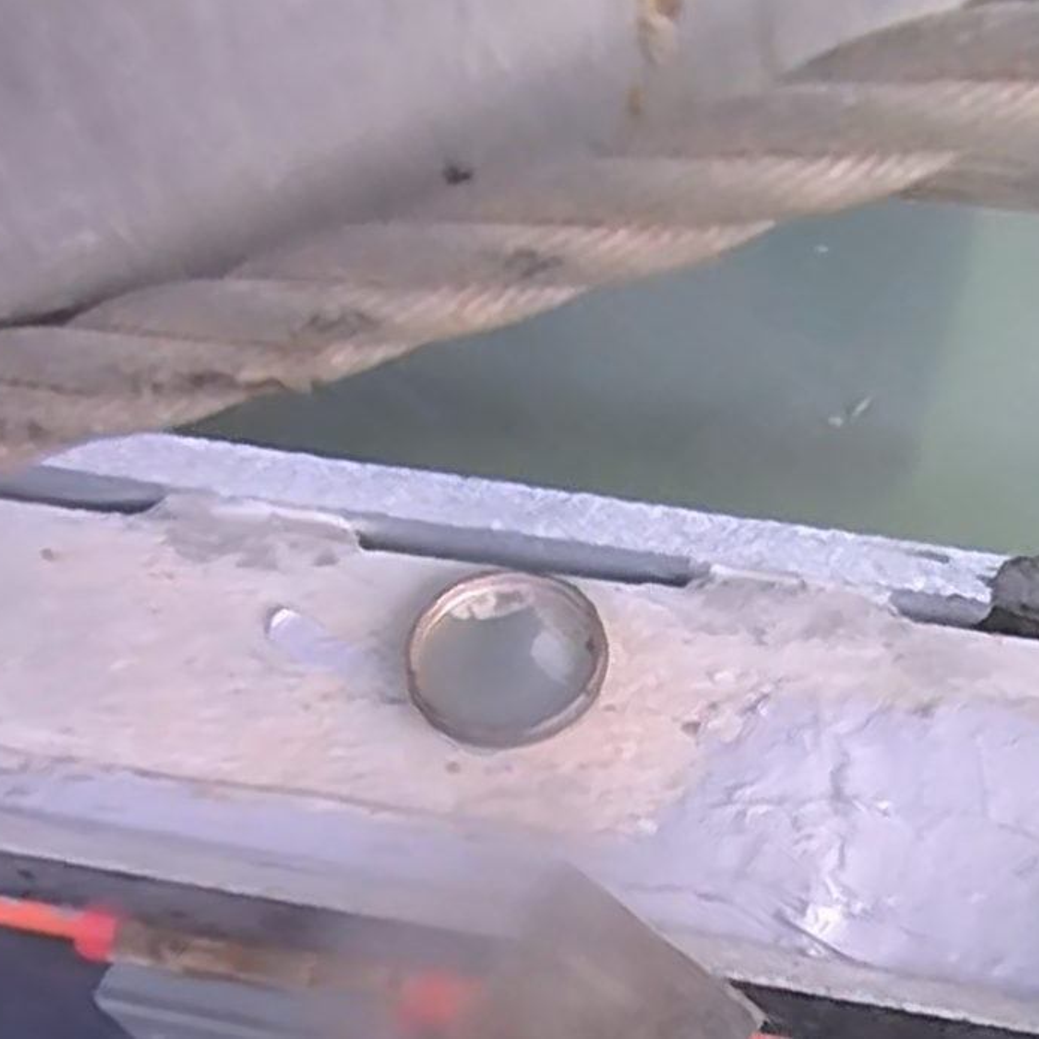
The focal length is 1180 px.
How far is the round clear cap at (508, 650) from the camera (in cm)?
52.1
